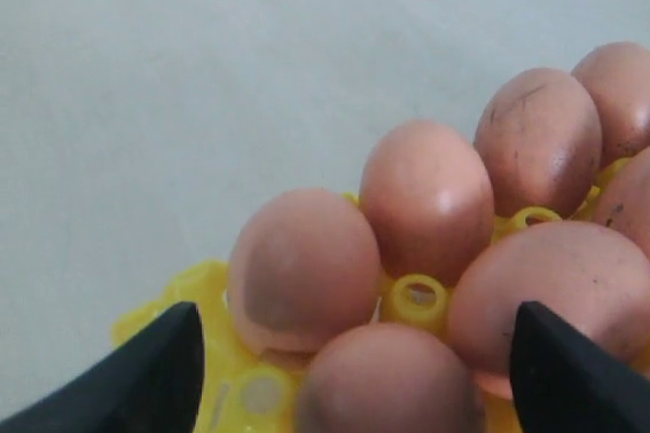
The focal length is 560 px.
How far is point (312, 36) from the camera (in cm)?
35.9
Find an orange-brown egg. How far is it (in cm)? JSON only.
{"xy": [304, 264], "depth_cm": 14.2}
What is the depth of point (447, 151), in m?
0.166
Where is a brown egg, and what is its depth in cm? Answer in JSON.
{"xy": [539, 132], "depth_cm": 18.4}
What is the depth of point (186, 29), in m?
0.362
